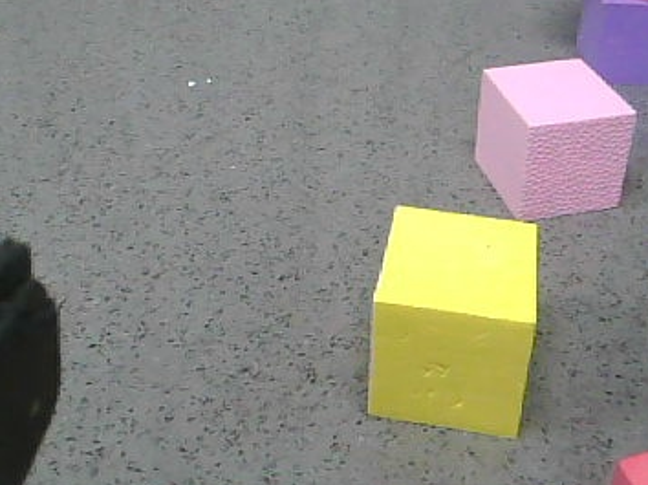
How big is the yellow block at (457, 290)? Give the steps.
Actual size ≈ 8.2 cm
Edges: (439, 422), (468, 216)
Apparent size = √((468 − 439)² + (422 − 216)²) = 208 px
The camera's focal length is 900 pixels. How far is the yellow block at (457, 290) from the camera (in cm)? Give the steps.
Distance from the camera = focal length × actual size / apparent size = 900 × 8.2 / 208 = 35.5 cm
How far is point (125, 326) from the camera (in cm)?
39.9
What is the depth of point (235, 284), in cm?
42.5
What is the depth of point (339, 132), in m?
0.543
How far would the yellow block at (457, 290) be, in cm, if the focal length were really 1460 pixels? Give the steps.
Distance from the camera = focal length × actual size / apparent size = 1460 × 8.2 / 208 = 57.6 cm
